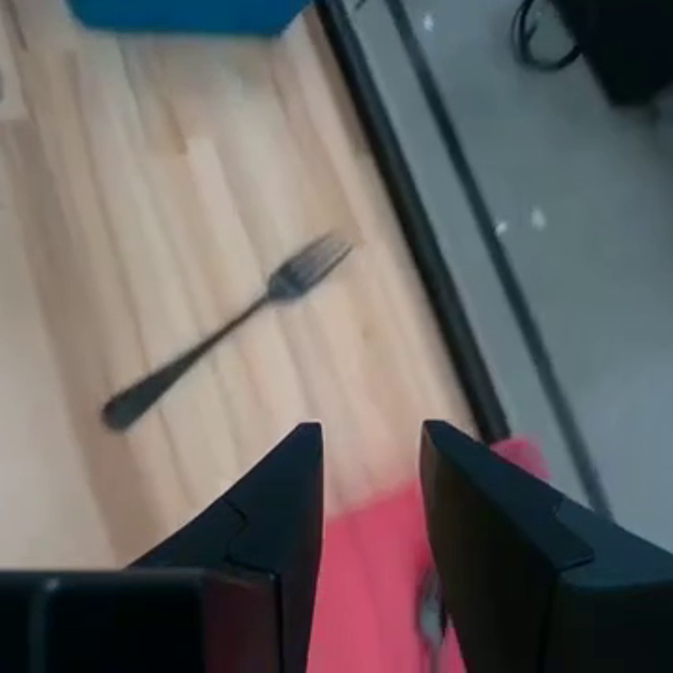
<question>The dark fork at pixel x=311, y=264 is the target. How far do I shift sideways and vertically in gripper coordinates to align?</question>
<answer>left 1.8 centimetres, then down 4.8 centimetres</answer>
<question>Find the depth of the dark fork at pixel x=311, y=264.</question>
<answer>44.0 centimetres</answer>
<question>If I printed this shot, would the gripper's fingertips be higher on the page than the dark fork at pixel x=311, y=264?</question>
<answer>no</answer>
